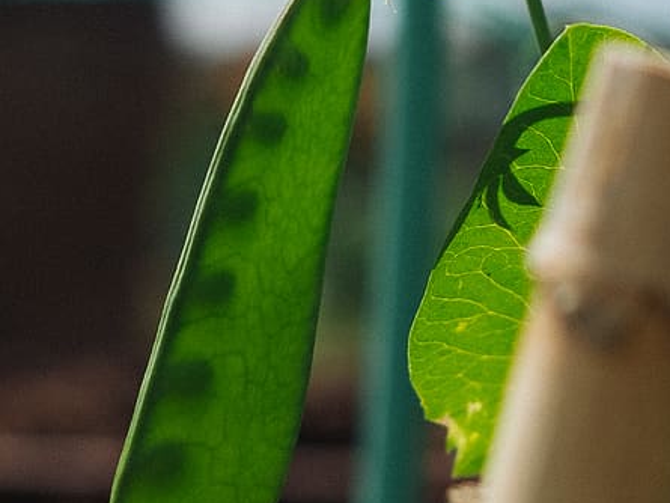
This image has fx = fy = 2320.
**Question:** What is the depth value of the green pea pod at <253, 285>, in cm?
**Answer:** Depth: 20.2 cm.

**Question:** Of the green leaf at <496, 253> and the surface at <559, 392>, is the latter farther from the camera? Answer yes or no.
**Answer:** no

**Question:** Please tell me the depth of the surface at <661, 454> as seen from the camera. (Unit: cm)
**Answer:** 14.9 cm from the camera.

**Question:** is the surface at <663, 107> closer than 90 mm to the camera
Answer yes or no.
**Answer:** no

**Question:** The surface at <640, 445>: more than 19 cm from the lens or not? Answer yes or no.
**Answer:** no

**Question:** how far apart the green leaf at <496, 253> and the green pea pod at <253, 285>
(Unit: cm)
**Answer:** They're about 2.2 cm apart.

